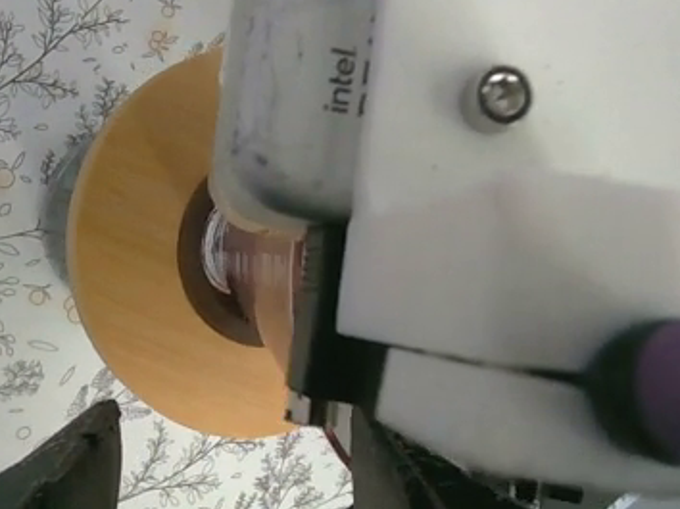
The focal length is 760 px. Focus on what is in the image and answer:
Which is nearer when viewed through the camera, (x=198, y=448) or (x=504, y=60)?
(x=504, y=60)

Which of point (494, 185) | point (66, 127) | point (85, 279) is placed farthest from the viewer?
point (66, 127)

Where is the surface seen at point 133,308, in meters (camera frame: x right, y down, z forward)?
(-0.058, 0.015, 0.207)

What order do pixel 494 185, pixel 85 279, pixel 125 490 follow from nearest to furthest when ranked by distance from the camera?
pixel 494 185
pixel 85 279
pixel 125 490

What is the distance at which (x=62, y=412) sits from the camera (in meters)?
0.34

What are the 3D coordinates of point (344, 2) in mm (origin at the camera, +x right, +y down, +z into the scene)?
(0, -21, 65)

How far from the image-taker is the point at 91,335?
203 mm

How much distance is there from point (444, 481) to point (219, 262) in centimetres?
13.0

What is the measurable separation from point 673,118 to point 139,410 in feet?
1.08

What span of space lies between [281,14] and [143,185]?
0.15 metres

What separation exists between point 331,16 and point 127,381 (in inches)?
6.48

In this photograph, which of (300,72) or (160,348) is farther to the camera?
(160,348)

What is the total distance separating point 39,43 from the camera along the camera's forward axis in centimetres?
32.0

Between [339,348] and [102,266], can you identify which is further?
[102,266]

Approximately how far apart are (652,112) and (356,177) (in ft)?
0.08

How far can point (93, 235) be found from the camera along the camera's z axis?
19.9 centimetres

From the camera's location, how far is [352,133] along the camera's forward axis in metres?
0.07

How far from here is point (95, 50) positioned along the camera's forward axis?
334mm

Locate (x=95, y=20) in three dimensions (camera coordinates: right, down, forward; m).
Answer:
(-0.109, -0.104, 0.333)

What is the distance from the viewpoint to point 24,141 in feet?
1.05

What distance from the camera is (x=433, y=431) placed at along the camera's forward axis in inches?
2.16

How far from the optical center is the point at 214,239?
0.22m
